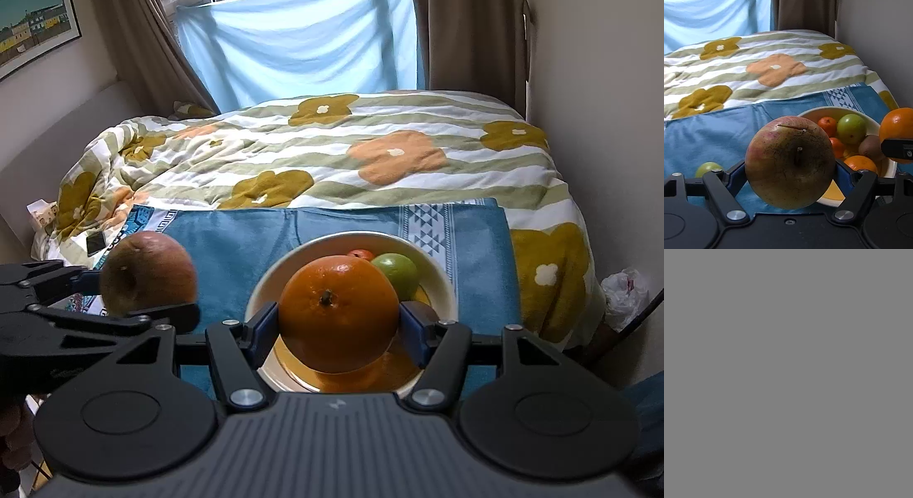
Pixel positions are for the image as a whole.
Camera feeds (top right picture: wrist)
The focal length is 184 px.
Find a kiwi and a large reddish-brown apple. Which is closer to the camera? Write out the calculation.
Kiwi: pixel (871, 147), depth ≈ 27.2 cm
Large reddish-brown apple: pixel (790, 162), depth ≈ 11.3 cm
Compare the depths: 11.3 < 27.2
Answer: large reddish-brown apple
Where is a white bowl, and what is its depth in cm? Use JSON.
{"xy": [890, 171], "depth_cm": 25.7}
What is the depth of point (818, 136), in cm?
12.2
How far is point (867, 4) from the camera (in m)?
0.918
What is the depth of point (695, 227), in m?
0.049
